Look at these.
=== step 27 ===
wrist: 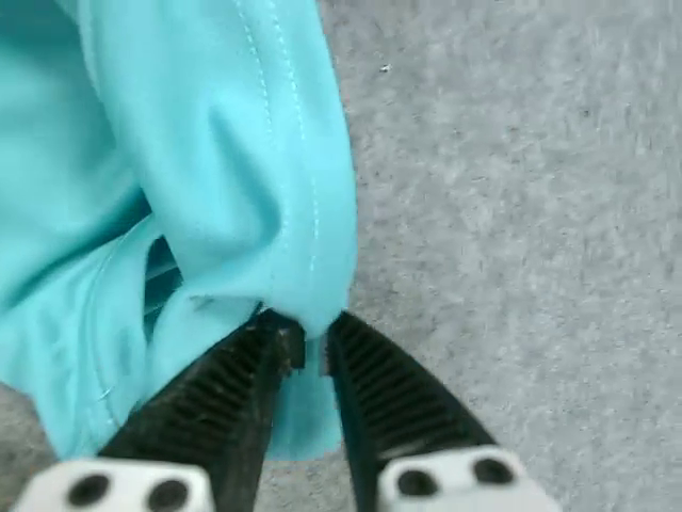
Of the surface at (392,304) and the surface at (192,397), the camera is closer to the surface at (192,397).
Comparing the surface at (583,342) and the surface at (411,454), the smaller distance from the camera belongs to the surface at (411,454).
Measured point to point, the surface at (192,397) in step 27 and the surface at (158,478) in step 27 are 21 millimetres apart.
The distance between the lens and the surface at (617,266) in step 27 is 261 millimetres.
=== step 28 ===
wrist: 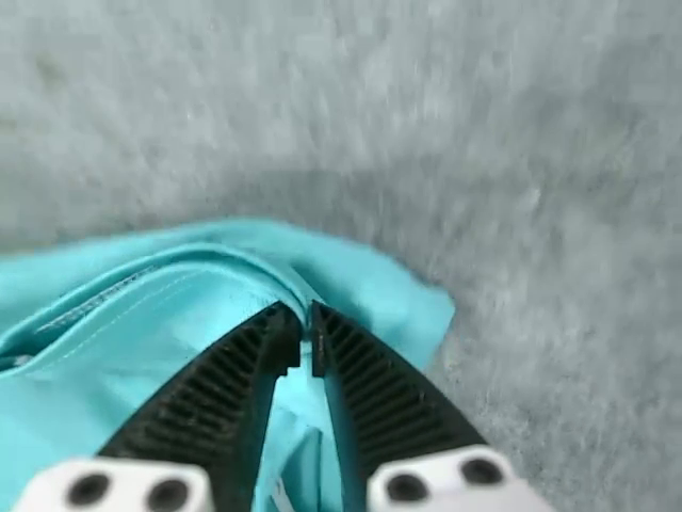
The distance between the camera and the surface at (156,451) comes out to 82 millimetres.
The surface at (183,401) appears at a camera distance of 93 millimetres.
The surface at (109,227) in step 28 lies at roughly 177 millimetres from the camera.
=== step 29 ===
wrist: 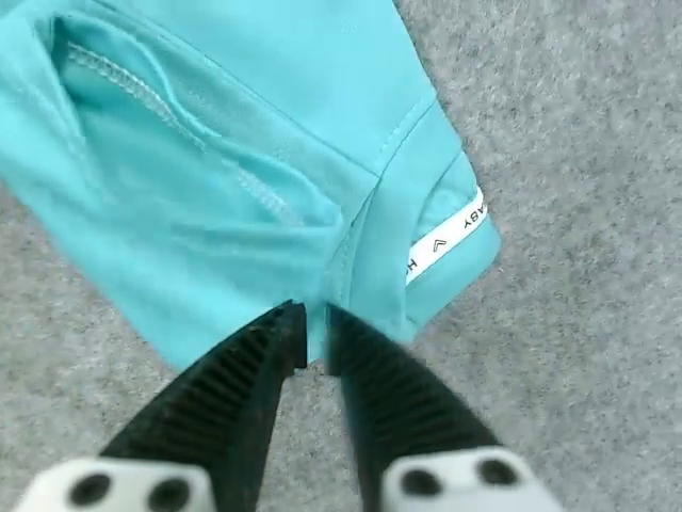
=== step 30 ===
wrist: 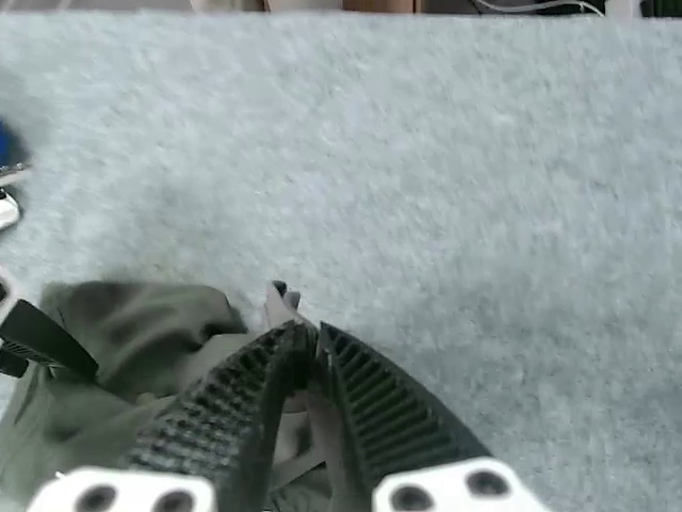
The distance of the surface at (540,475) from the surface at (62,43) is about 543 millimetres.
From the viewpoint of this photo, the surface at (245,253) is 357 millimetres away.
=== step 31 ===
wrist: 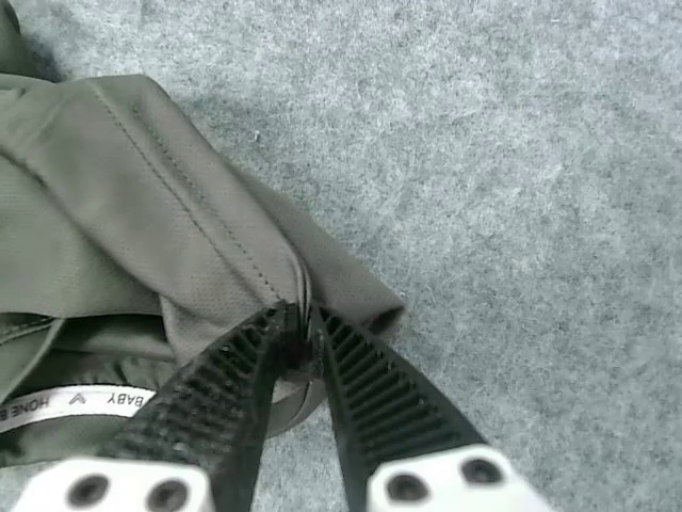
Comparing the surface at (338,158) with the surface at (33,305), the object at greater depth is the surface at (338,158).
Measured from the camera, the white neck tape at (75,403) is 147 millimetres away.
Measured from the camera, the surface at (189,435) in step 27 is 86 millimetres away.
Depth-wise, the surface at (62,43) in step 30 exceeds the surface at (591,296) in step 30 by 178 millimetres.
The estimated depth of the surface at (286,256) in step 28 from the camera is 152 millimetres.
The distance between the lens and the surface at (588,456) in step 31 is 156 millimetres.
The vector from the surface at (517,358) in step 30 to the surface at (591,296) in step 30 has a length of 60 millimetres.
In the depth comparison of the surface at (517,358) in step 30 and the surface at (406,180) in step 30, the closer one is the surface at (517,358) in step 30.
